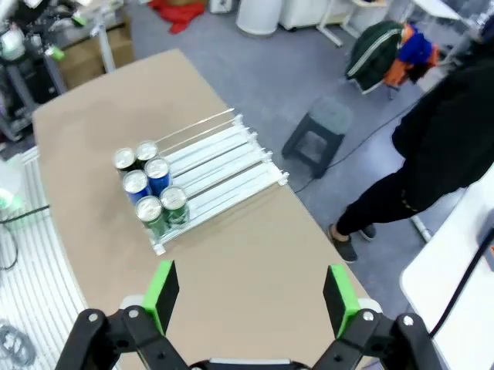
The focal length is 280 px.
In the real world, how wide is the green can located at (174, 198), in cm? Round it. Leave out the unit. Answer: 5
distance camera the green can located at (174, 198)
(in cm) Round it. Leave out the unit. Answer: 53
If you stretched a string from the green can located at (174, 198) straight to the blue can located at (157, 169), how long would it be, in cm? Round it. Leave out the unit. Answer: 8
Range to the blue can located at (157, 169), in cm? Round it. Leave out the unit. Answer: 56
